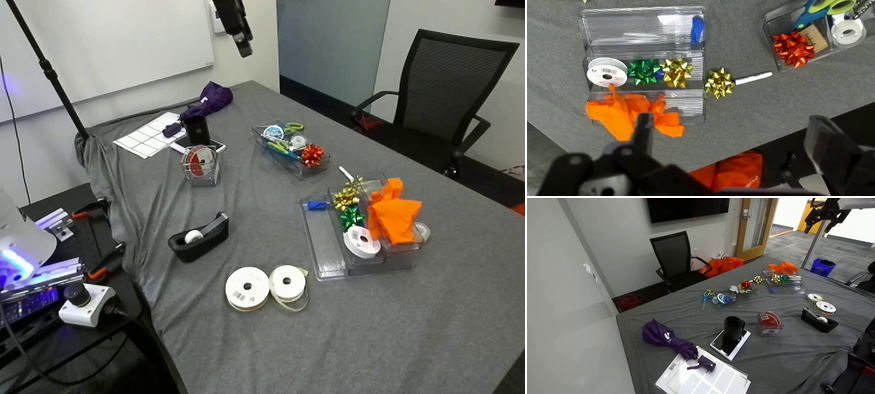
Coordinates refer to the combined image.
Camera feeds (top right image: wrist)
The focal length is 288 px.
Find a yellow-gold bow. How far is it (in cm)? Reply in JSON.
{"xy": [676, 72], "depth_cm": 58.9}
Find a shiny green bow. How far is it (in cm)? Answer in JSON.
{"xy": [643, 71], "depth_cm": 58.5}
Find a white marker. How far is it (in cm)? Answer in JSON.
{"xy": [753, 77], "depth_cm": 68.3}
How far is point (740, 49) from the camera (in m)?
0.643
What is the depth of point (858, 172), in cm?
9.8
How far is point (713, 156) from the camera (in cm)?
86.7
